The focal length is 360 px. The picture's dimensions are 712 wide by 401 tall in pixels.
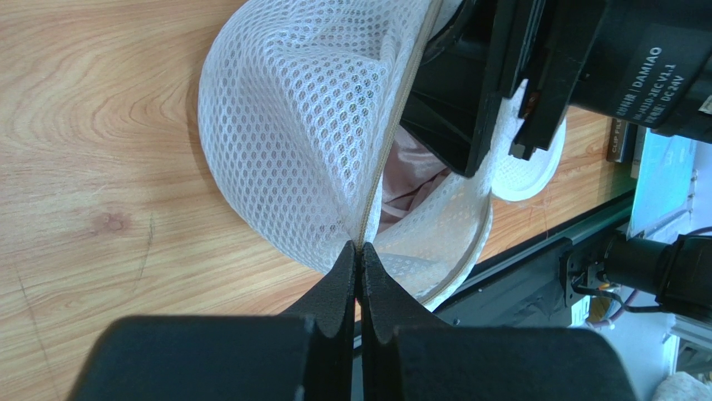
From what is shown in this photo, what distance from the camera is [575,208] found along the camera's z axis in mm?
418

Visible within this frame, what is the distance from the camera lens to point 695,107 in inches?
4.81

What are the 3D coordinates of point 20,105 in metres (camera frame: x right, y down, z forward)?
(-0.146, -0.042, 0.153)

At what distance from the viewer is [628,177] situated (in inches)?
18.75

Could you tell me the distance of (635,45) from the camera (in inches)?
4.85

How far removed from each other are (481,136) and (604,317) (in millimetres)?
483

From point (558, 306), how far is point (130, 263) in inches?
17.33

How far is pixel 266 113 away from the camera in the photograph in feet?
0.517

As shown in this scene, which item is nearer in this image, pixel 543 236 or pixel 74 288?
pixel 74 288

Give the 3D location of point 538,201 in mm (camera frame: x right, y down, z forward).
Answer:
(185, -3, 375)

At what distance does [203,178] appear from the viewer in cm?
19.8

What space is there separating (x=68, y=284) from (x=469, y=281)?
296mm

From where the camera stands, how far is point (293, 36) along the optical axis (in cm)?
15.5

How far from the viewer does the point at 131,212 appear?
18.2cm

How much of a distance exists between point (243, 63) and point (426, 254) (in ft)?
0.422

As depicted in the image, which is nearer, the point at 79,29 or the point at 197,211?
the point at 79,29

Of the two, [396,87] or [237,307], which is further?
[237,307]
